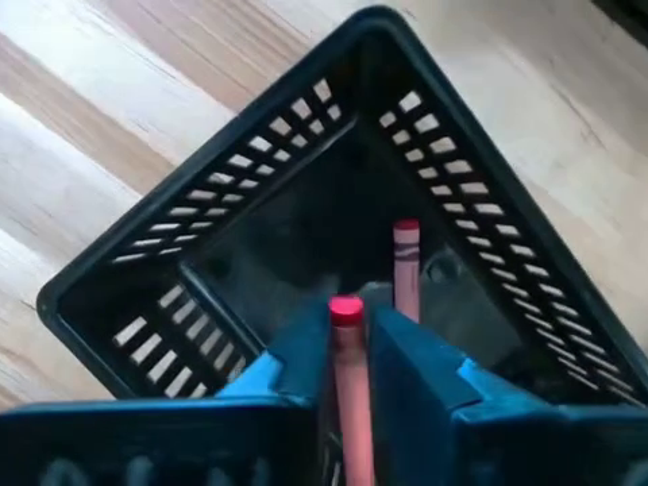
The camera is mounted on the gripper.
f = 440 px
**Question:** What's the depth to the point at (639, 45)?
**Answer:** 14.7 cm or so.

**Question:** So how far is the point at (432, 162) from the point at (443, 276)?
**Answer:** Approximately 4.9 cm.

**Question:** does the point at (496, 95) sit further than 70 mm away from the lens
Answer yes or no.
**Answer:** Yes.

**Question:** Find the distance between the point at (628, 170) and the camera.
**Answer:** Looks like 15.6 cm.

